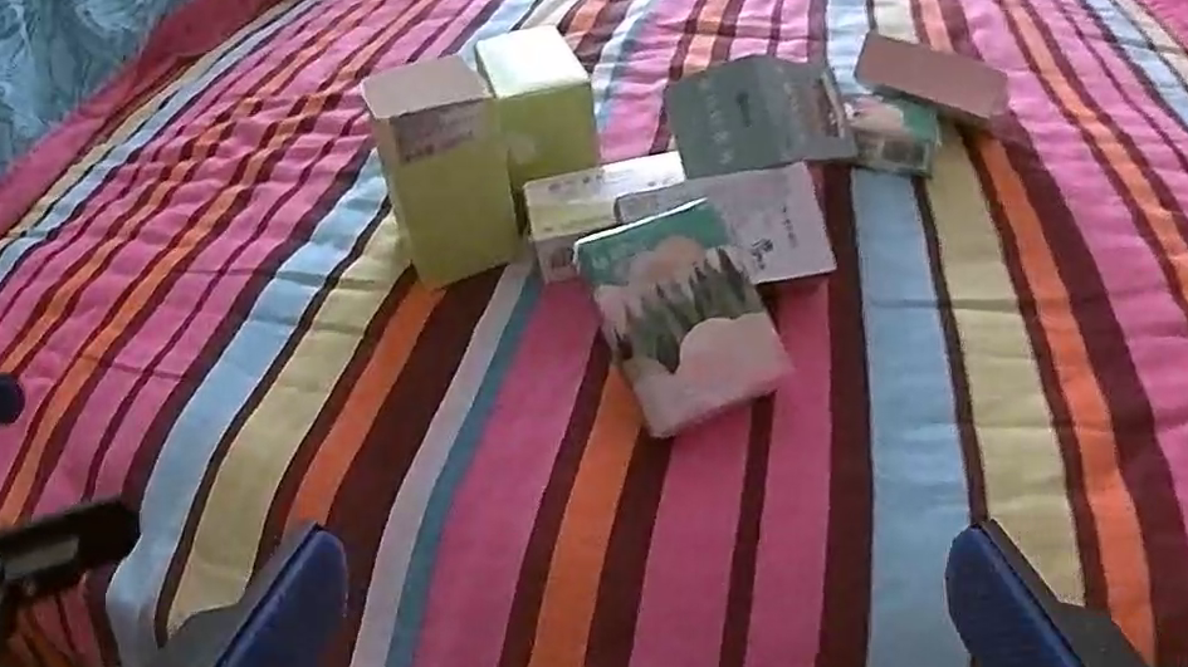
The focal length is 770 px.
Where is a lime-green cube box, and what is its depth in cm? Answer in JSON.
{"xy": [433, 113], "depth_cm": 28.5}
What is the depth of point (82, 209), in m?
0.433
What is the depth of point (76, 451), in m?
0.271
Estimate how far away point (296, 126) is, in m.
0.474
